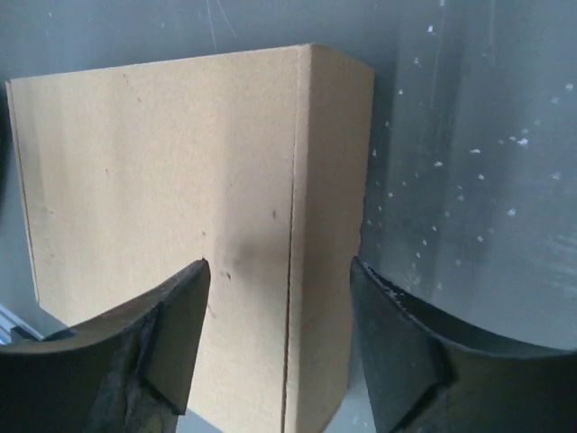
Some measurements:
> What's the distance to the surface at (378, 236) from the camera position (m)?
0.184
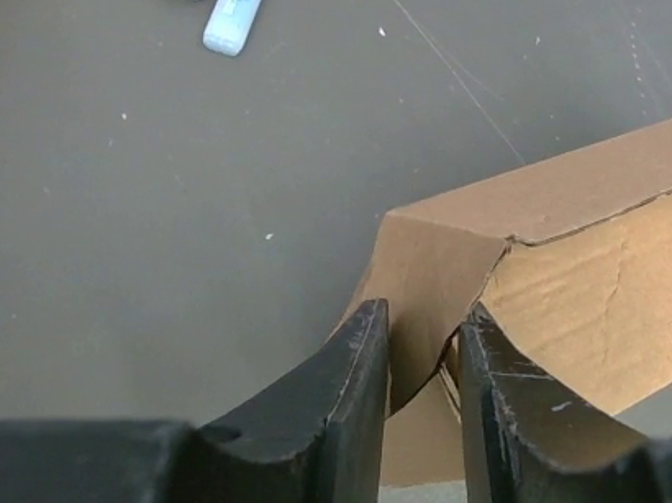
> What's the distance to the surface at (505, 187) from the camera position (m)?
0.173
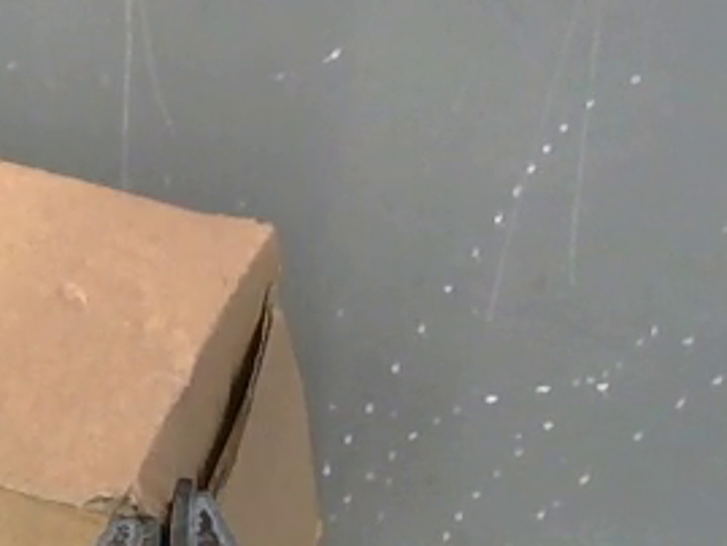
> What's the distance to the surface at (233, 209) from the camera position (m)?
0.361
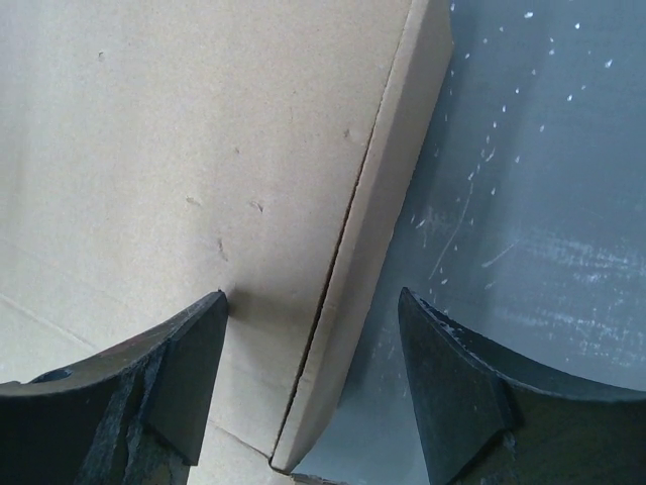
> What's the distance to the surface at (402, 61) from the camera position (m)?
0.119
